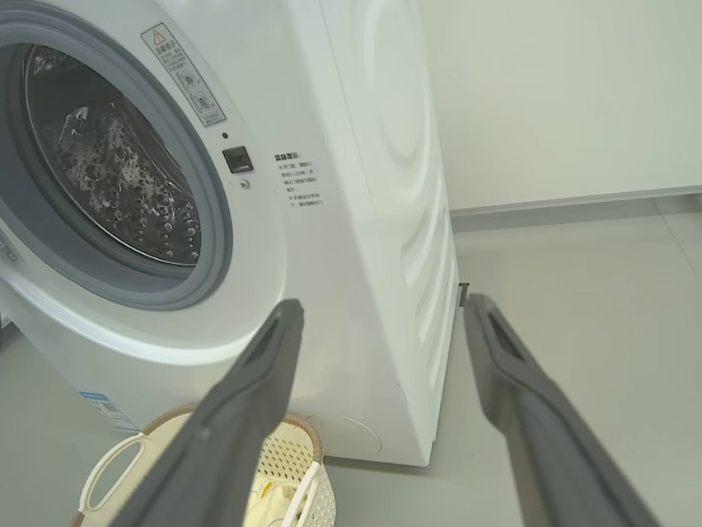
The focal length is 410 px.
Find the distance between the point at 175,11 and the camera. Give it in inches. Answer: 11.1 inches
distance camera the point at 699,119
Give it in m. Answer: 0.754 meters
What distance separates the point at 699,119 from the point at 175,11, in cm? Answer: 95.0 centimeters
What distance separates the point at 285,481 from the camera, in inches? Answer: 22.1 inches
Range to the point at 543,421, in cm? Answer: 7.4 centimeters
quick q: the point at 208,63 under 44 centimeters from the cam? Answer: yes
